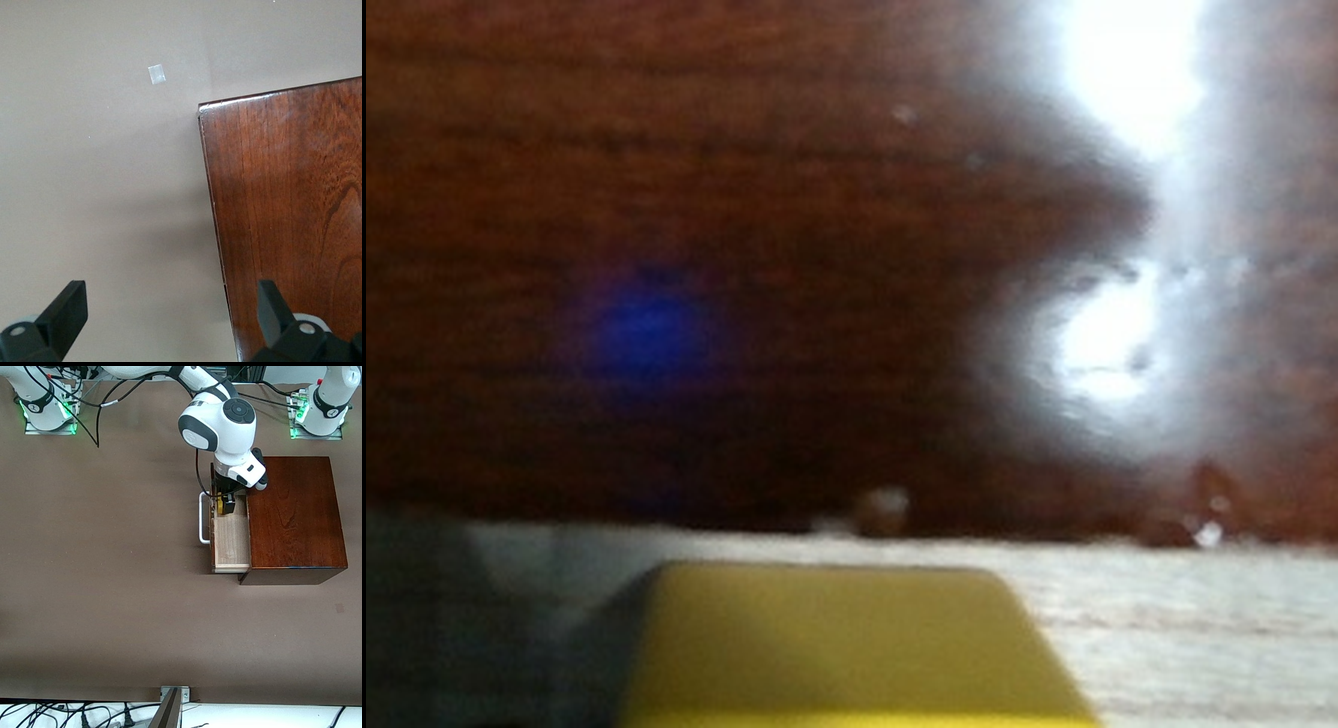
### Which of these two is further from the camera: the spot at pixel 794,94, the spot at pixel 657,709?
The spot at pixel 657,709.

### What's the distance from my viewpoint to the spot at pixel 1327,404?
7.2 cm.

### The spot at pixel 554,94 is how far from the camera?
6.6 cm.

